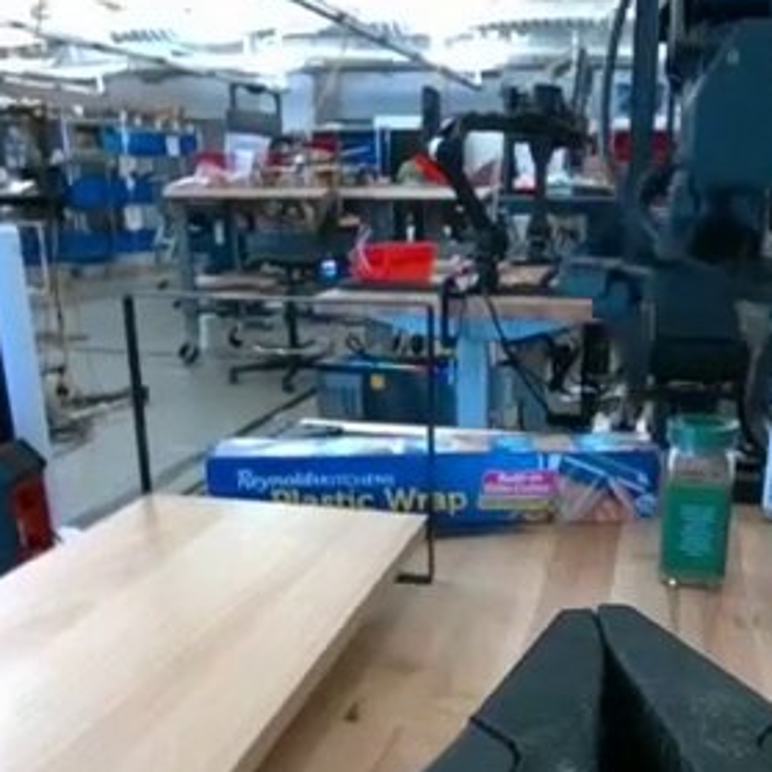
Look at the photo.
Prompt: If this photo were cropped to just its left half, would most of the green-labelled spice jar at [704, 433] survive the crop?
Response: No.

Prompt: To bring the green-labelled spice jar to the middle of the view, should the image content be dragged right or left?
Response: Left.

